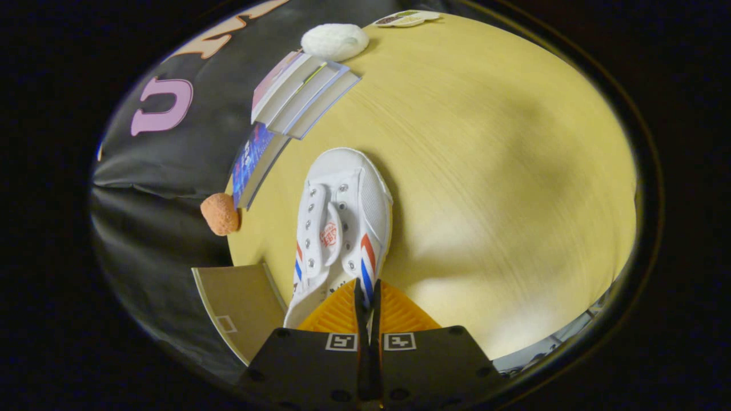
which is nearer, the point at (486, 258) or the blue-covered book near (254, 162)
The point at (486, 258)
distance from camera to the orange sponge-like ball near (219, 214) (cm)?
~40.6 cm
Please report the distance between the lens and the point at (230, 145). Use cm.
~55.7 cm
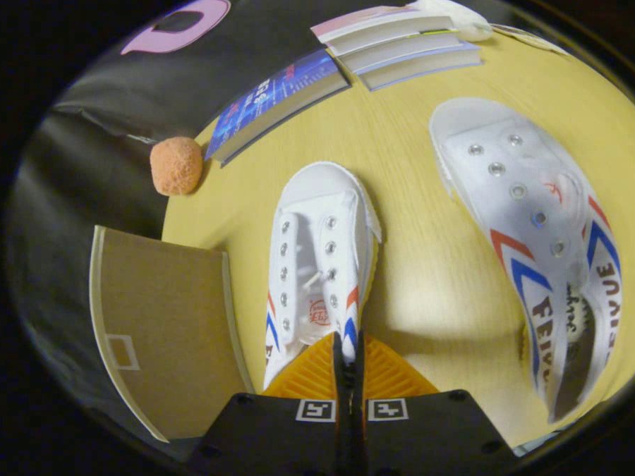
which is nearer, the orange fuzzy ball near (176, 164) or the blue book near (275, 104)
The blue book
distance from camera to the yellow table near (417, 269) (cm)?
~15.2 cm
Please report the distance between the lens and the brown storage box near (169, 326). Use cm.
~18.6 cm
